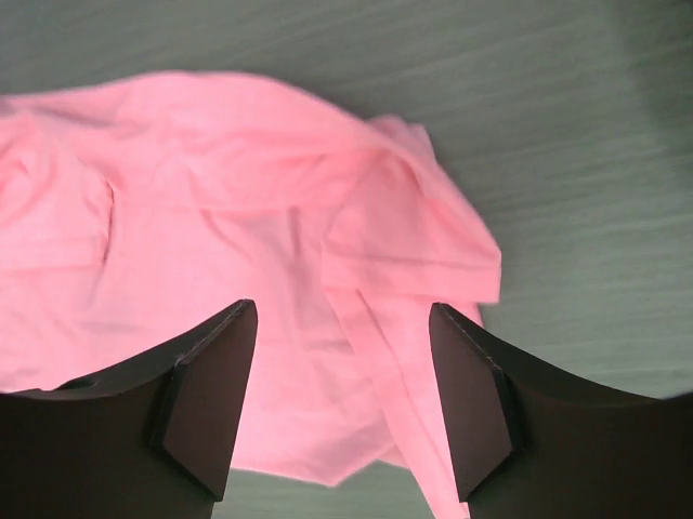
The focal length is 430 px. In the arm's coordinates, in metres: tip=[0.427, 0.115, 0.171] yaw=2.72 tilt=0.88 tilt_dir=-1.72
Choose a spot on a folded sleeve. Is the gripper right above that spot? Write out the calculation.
Folded sleeve: at (422, 249)
Going straight down, the gripper lands at: (411, 277)
Gap right in the picture ≈ 0.007 m
Gap up in the picture ≈ 0.019 m
Picture right, in the arm's axes = (cos(yaw), sin(yaw)) = (cos(2.72), sin(2.72)) = (-0.912, 0.409)
Picture up, in the arm's axes = (-sin(yaw), cos(yaw)) = (-0.409, -0.912)
Move = gap right · picture right + gap up · picture up = 0.007 · (-0.912, 0.409) + 0.019 · (-0.409, -0.912) = (-0.014, -0.014) m
New position = tip + move = (0.427, 0.115) + (-0.014, -0.014) = (0.413, 0.101) m
Length of the move = √((-0.014)² + (-0.014)²) = 0.01980 m
Lined up (within 0.02 m)? 0.01980 < 0.02, so yes
